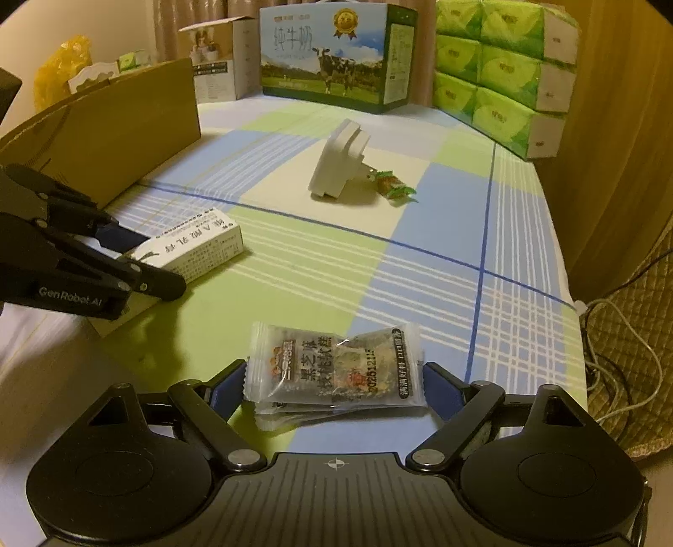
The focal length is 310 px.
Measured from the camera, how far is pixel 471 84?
1.355 feet

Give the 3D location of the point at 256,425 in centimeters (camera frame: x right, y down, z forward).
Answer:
(-3.6, 6.1, 13.2)

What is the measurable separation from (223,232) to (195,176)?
0.163 metres

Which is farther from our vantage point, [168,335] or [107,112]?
[107,112]

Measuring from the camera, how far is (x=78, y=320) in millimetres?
177

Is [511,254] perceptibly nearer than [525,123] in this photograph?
Yes

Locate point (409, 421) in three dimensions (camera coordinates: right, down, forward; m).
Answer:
(0.037, 0.064, 0.143)

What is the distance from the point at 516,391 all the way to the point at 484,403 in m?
0.100

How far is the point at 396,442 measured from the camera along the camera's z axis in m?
0.138

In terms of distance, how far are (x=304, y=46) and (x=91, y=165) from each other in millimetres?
414

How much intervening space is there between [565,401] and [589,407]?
2.017ft

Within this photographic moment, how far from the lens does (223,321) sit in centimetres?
18.5

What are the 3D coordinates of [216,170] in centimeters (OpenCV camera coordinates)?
(-13.4, -13.7, 32.2)

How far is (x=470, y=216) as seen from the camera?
269 millimetres

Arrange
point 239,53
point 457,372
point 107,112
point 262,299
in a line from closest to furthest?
point 457,372 < point 262,299 < point 107,112 < point 239,53

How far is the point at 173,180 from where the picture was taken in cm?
31.1

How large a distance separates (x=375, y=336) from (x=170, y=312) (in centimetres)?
13.5

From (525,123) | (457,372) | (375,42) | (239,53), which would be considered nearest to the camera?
(457,372)

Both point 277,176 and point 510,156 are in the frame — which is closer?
point 277,176

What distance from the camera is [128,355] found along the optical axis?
16.3 cm

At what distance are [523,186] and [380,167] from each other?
184mm

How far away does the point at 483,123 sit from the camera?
0.428 metres

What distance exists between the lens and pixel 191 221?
0.212 meters
